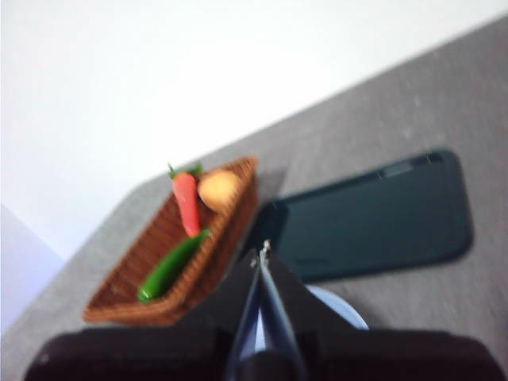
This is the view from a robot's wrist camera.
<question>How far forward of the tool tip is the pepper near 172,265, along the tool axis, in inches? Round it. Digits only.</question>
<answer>13</answer>
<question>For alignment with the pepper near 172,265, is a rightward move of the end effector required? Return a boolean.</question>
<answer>False</answer>
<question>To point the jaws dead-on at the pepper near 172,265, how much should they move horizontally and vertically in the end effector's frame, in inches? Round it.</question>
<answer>5 left, then 8 down</answer>
